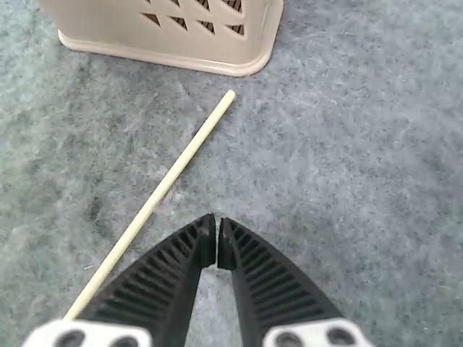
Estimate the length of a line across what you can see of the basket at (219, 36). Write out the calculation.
Actual size: about 14.1 cm
Edge pixels: (59, 37), (274, 37)
Size in the image = 274 - 59 = 215 px
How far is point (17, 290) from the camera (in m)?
0.166
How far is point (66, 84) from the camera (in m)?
0.209
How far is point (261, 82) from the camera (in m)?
0.196
